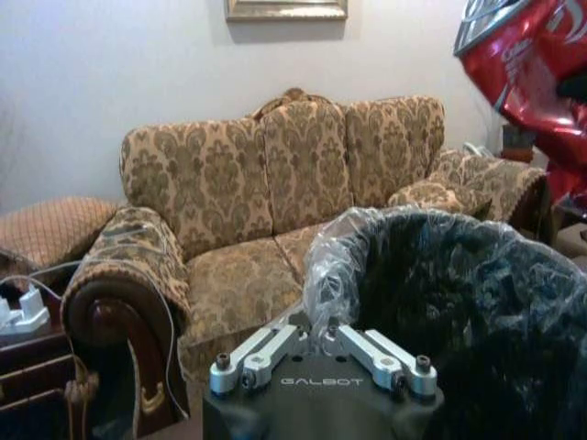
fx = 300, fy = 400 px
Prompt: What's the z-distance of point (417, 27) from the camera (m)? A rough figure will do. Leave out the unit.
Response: 2.2

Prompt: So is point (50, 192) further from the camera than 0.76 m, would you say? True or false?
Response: true

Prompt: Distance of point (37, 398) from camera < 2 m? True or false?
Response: true

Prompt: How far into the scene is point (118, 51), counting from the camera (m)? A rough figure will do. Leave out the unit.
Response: 1.6

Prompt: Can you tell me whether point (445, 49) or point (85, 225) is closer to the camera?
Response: point (85, 225)

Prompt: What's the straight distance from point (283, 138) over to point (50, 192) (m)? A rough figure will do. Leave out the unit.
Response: 1.3

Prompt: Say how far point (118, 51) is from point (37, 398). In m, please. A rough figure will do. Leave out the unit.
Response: 1.3

